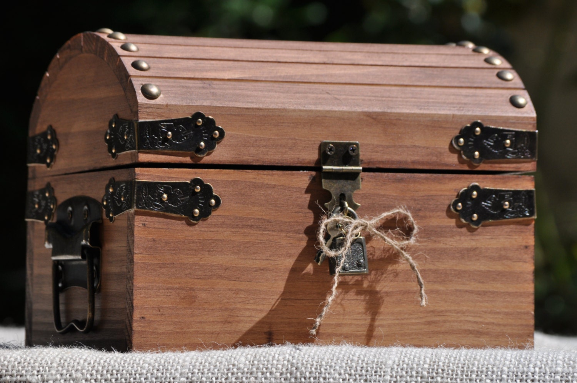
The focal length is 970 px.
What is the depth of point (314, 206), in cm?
53.2
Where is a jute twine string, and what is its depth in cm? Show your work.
Position in the image: (374, 230)
Opposite edges: (309, 331), (414, 220)
Span in the image = √((414 − 309)² + (331 − 220)²) = 153 px
Physical span ≈ 8.2 cm
Distance from the camera = focal length × physical span ÷ span in the image = 970 × 8.2 ÷ 153 = 52.0 cm
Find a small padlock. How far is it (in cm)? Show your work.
Position in the image: (351, 258)
Opposite edges: (331, 274), (366, 244)
Span in the image = √((366 − 331)² + (274 − 244)²) = 46 px
Physical span ≈ 2.5 cm
Distance from the camera = focal length × physical span ÷ span in the image = 970 × 2.5 ÷ 46 = 52.7 cm
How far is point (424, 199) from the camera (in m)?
0.55
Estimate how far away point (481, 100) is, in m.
0.56
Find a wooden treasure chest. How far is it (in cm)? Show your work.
Position in the image: (258, 192)
Opposite edges: (29, 192), (531, 199)
Span in the image = √((531 − 29)² + (199 − 192)²) = 502 px
Physical span ≈ 27.7 cm
Distance from the camera = focal length × physical span ÷ span in the image = 970 × 27.7 ÷ 502 = 53.5 cm
